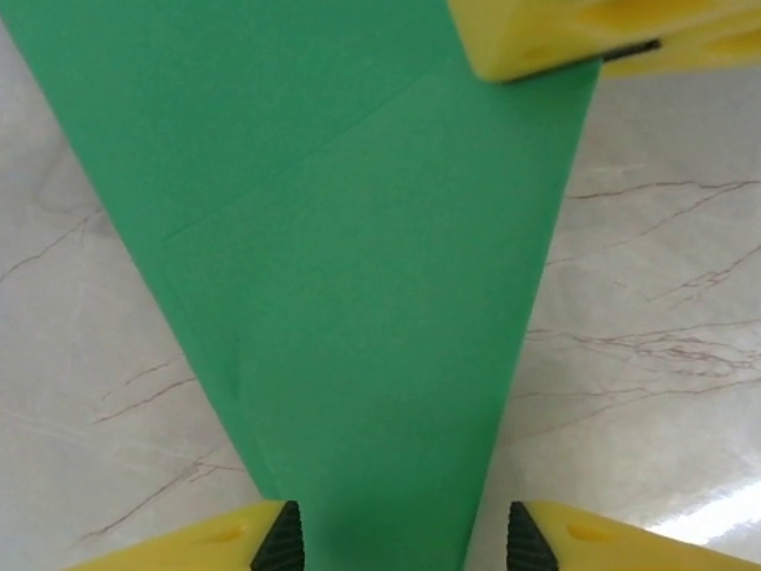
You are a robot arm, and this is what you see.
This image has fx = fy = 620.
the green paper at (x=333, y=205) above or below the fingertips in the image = above
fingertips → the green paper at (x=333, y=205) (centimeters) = 5.3
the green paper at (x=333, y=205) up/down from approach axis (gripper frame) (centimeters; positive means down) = -4.2
